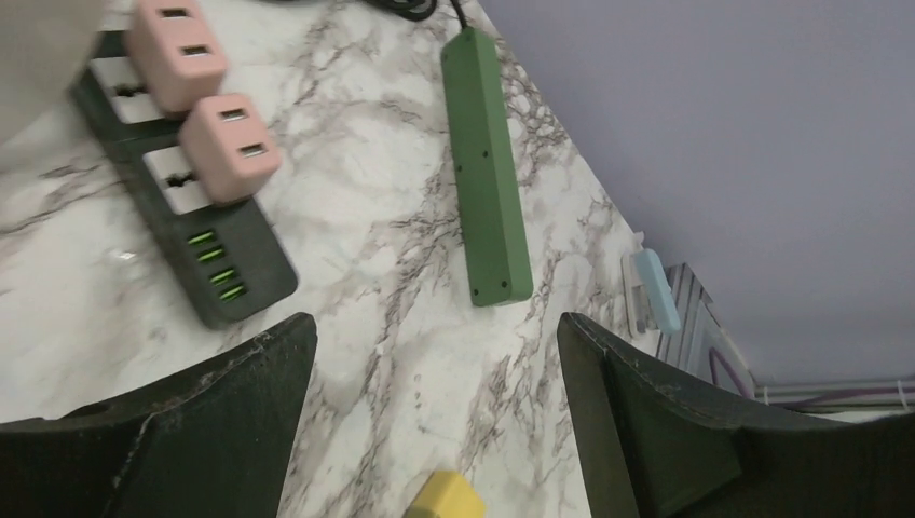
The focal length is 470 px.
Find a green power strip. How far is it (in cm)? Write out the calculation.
Location: (478, 119)
Edge pixels: (455, 170), (513, 162)
Apparent span = √((513 − 455)² + (170 − 162)²) = 59 px
Actual span ≈ 5.2 cm
Distance = focal length × actual span / apparent span = 470 × 5.2 / 59 = 41.4 cm
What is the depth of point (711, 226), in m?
0.62
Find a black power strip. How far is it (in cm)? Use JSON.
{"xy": [217, 242], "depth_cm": 24.0}
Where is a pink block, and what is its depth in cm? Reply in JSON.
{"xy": [176, 54], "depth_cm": 20.5}
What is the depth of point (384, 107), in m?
0.38
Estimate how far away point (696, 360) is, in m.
0.65
